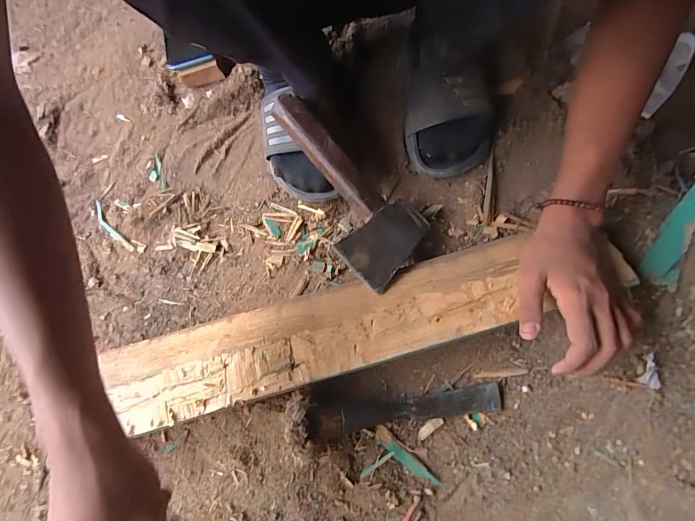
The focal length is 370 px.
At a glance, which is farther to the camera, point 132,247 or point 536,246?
point 132,247

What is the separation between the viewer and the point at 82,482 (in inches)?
8.75

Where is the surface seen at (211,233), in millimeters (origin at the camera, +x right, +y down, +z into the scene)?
(-171, -34, 463)

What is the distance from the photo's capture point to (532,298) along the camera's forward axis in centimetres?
33.1

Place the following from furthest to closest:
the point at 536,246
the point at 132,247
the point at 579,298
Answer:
the point at 132,247 → the point at 536,246 → the point at 579,298

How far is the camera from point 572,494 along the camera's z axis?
0.341 meters

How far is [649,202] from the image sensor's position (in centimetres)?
41.4

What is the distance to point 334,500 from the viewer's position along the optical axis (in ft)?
1.143

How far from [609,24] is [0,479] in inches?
27.97

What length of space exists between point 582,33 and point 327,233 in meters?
0.474

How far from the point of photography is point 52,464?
222mm

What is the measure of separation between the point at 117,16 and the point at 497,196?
579mm

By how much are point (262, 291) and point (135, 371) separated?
0.491 ft

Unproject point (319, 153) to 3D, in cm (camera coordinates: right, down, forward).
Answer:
(-3.1, -12.1, 41.6)

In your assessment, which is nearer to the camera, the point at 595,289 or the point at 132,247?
the point at 595,289

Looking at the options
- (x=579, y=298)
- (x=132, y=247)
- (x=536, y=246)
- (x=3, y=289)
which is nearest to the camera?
(x=3, y=289)

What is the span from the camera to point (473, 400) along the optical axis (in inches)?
14.47

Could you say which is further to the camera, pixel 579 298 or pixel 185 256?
pixel 185 256

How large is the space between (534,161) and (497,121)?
72mm

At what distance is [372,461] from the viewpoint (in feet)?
1.181

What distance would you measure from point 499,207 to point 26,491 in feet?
1.969

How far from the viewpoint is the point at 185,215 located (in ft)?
1.562

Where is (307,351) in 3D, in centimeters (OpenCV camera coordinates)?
(-3.8, 8.9, 35.5)
